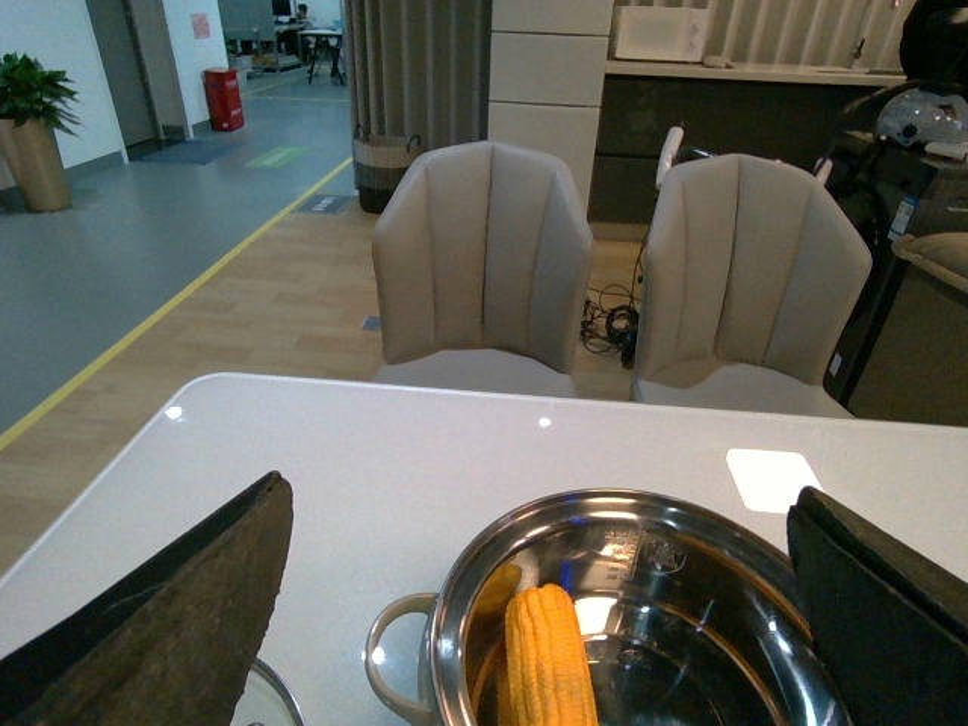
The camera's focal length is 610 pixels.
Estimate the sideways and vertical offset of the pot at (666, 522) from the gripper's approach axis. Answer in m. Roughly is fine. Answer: The alignment correction needed for the pot at (666, 522) in the end effector's frame is 0.11 m to the right and 0.22 m down.
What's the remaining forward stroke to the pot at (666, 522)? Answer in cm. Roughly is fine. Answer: The approach-axis offset between the TCP and the pot at (666, 522) is 22 cm.
